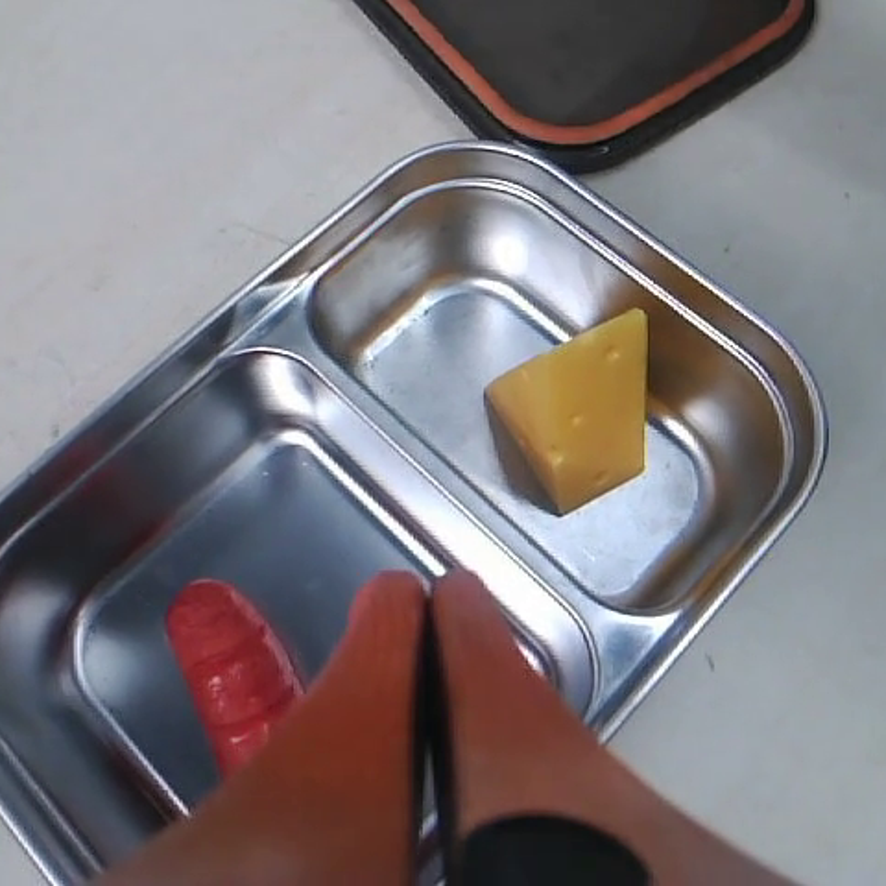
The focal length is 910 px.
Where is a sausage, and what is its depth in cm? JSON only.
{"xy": [237, 665], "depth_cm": 25.3}
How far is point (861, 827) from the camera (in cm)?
25.4
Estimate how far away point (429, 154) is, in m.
0.271
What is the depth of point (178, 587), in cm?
28.7
